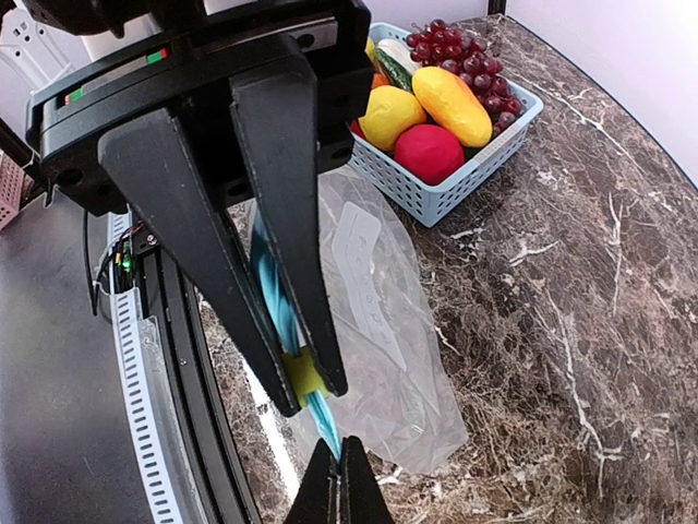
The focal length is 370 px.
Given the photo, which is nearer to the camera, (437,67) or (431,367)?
(431,367)

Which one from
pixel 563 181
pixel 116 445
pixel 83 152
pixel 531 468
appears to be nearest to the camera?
pixel 83 152

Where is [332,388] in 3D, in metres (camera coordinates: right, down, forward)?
(-0.002, 0.031, 0.088)

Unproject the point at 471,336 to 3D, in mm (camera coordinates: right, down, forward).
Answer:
(132, 73, 352)

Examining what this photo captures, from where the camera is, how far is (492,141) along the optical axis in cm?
35.3

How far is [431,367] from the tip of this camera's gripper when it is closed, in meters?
0.267

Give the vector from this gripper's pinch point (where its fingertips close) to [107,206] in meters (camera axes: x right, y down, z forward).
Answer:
(-0.079, -0.071, 0.017)

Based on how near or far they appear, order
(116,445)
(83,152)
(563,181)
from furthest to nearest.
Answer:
(563,181)
(116,445)
(83,152)

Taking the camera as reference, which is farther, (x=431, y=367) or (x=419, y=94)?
(x=419, y=94)

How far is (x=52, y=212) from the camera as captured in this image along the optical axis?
21.84 inches

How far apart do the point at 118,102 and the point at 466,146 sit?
366 millimetres

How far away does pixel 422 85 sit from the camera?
37.2 cm

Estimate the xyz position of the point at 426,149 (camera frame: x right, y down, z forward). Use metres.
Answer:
(0.088, -0.114, 0.355)

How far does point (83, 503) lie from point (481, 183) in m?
0.637

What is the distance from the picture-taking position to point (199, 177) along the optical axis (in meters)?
0.074

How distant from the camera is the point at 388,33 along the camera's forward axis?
48.8cm

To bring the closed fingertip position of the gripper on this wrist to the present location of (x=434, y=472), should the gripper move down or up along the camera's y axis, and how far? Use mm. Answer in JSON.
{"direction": "down", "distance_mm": 140}

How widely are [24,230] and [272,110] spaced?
76.8cm

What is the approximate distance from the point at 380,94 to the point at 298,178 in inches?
14.09

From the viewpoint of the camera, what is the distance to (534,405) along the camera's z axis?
0.310 m

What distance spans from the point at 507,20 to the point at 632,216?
0.489 meters

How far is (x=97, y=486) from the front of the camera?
1.078 feet

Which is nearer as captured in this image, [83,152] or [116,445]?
[83,152]

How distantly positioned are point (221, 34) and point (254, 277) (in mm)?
65

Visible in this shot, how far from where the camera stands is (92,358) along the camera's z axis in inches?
15.99

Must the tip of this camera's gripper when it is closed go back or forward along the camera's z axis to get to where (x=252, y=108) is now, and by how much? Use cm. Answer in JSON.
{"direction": "back", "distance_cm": 1.9}

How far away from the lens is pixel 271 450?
332 millimetres
